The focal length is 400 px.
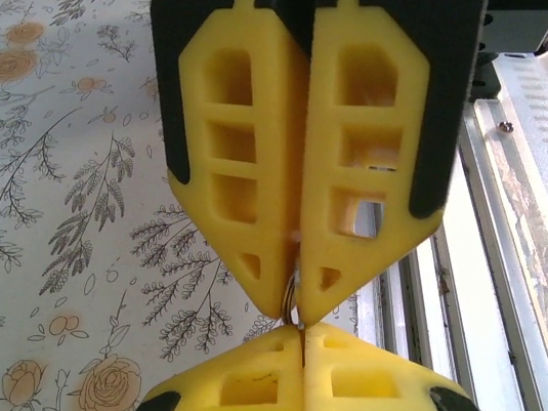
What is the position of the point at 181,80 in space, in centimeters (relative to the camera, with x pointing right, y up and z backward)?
(-1.8, 2.4, -7.7)

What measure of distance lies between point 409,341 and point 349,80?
0.16 meters

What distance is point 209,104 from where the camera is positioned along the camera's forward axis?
0.08 metres

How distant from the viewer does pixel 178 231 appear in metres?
0.23

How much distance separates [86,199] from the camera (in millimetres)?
239

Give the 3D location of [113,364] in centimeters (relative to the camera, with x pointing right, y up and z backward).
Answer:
(-7.4, -7.3, -18.8)

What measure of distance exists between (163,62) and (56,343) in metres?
0.17

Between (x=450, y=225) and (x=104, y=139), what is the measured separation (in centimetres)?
22.3

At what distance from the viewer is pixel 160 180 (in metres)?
0.24

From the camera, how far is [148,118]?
275 millimetres

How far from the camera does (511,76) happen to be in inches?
11.83

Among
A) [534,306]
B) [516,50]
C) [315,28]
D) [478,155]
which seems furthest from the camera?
[478,155]

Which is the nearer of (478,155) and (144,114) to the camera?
(478,155)

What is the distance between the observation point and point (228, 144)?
0.269ft

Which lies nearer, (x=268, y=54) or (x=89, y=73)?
(x=268, y=54)

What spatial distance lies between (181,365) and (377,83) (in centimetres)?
16.2

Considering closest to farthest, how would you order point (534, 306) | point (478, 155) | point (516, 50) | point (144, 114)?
1. point (516, 50)
2. point (534, 306)
3. point (478, 155)
4. point (144, 114)

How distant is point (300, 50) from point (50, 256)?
0.646 ft

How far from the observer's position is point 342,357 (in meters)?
0.07

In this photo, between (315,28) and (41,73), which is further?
(41,73)

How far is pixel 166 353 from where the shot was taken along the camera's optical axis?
0.624ft

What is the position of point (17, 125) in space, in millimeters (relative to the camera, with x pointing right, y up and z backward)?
(-169, 53, -272)
